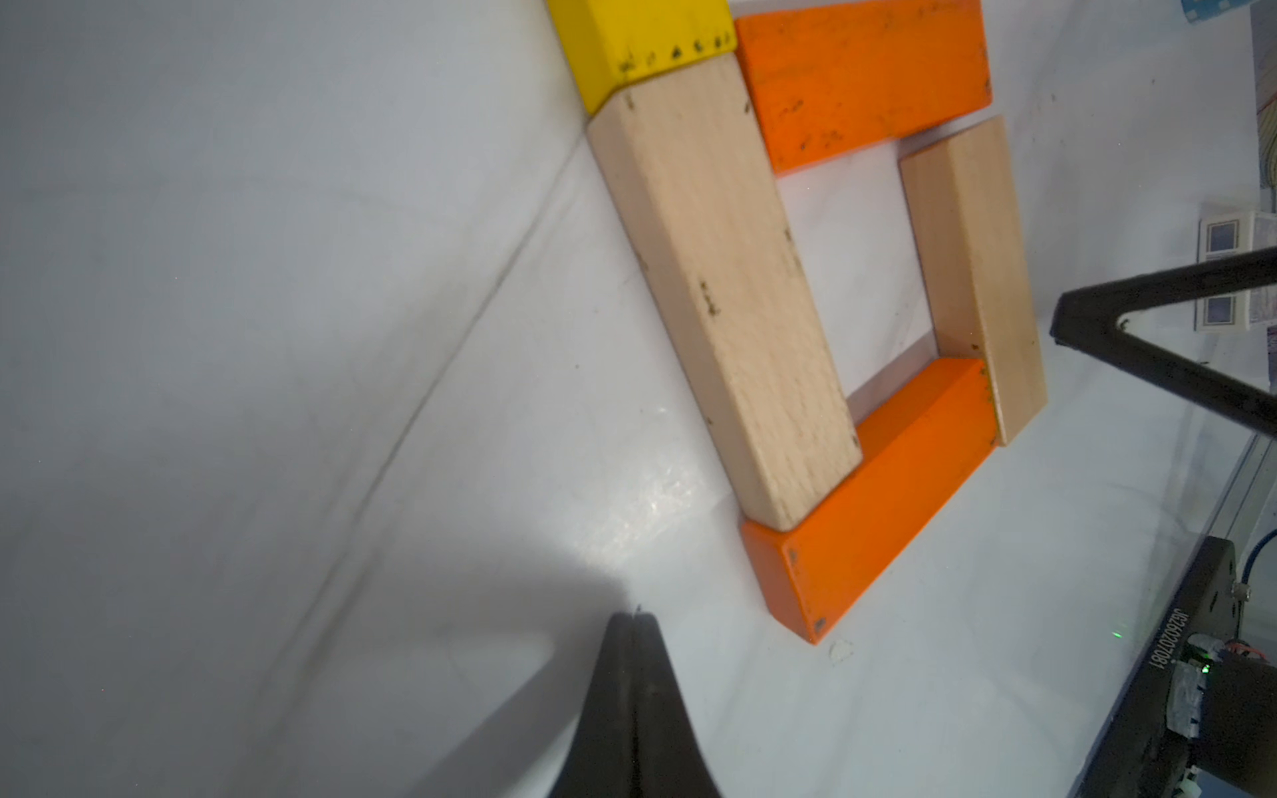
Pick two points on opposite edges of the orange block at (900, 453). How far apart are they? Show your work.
Physical size ≈ 9.0 cm
Endpoints: (765, 599), (983, 364)
Apparent size = √((983 − 765)² + (599 − 364)²) = 321 px
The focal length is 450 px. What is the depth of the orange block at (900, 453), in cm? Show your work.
Distance = focal length × physical size ÷ apparent size = 450 × 9.0 ÷ 321 = 12.6 cm
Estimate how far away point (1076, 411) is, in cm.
19.3
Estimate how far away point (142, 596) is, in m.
0.062
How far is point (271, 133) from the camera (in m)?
0.065
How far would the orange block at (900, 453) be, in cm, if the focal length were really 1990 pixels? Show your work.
Distance = focal length × physical size ÷ apparent size = 1990 × 9.0 ÷ 321 = 55.8 cm
